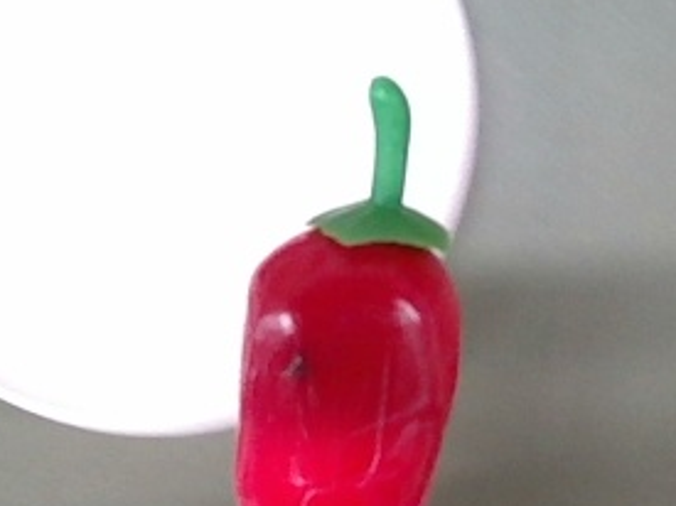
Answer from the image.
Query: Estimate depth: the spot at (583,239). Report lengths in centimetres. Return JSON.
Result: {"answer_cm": 30.3}
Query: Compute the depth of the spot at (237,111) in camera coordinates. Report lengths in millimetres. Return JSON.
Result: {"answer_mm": 303}
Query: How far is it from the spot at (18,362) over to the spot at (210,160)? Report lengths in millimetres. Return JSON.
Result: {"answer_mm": 87}
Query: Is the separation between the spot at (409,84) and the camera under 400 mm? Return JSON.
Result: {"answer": true}
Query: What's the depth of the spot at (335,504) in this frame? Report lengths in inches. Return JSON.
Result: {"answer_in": 4.2}
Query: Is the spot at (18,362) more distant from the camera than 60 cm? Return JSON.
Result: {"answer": false}
